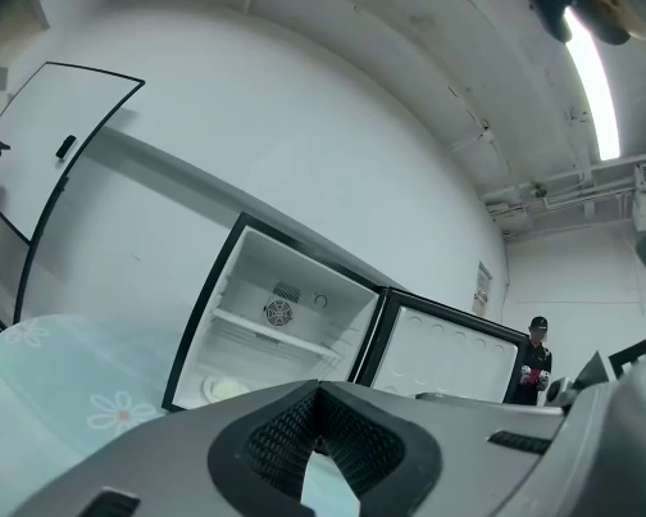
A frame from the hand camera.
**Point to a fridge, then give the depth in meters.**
(283, 299), 0.595 m

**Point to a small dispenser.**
no small dispenser in this image

